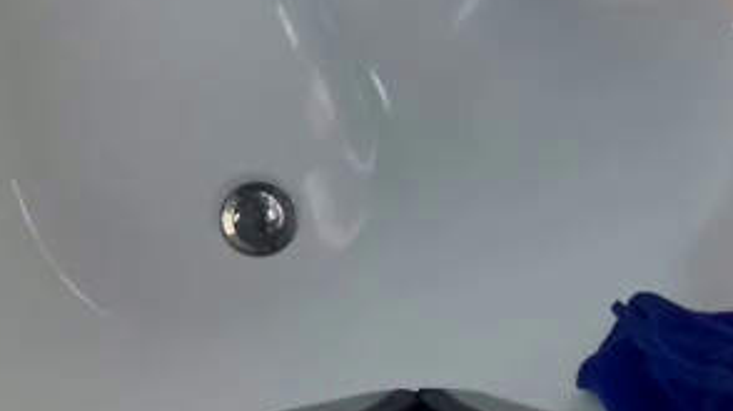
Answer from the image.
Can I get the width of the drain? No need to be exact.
7 centimeters.

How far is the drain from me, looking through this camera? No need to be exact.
33 centimeters.

